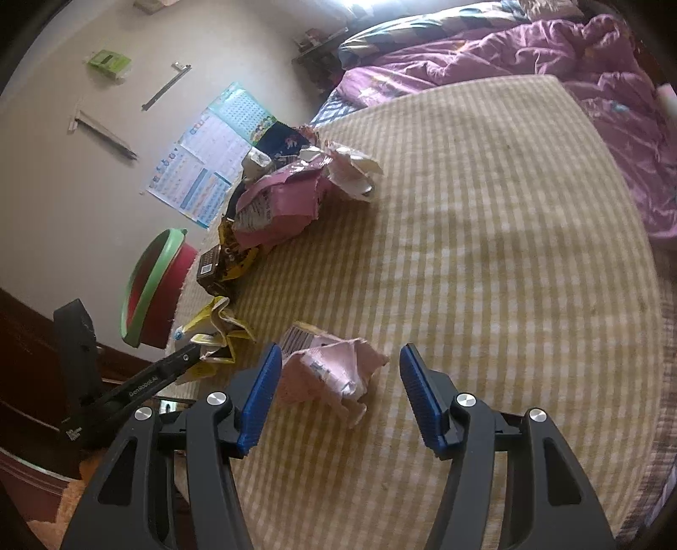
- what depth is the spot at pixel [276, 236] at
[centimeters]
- 23.5 cm
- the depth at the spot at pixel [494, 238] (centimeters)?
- 13.7 cm
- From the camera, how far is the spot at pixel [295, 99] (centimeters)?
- 200.4 cm
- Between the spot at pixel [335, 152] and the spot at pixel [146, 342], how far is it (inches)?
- 16.5 in
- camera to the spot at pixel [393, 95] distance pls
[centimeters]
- 84.3 cm
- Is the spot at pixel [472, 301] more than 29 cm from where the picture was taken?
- nope
